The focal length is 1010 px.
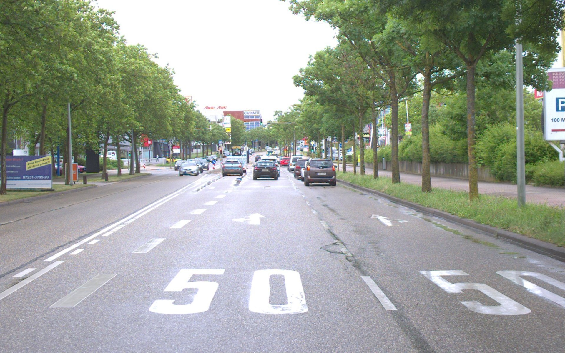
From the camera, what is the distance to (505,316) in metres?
9.90

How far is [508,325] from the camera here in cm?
926

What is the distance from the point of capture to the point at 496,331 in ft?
29.5

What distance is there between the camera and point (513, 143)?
1908 inches

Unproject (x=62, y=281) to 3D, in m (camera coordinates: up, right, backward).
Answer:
(-1.34, -2.71, -12.53)

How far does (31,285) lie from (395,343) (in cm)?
533

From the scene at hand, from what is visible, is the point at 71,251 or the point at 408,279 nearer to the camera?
the point at 408,279

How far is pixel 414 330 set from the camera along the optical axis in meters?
8.95

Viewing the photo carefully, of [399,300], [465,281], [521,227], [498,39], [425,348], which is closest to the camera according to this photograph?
[425,348]

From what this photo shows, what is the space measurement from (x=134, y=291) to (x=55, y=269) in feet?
9.06

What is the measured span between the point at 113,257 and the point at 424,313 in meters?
6.60

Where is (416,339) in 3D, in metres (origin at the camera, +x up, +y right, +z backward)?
(-1.41, 1.16, -8.62)

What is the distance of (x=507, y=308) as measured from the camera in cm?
1028

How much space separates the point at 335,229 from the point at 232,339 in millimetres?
13246

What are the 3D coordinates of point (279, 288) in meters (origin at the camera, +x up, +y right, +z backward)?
(-1.34, -0.01, -11.73)

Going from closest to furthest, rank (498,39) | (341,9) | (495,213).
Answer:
(495,213), (498,39), (341,9)

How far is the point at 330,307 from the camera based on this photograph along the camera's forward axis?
10383 mm

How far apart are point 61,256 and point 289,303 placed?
587 centimetres

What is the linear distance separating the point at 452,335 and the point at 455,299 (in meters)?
2.22

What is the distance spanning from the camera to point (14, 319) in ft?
31.7

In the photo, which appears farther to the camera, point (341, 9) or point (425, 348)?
point (341, 9)

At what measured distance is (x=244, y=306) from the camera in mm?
10407
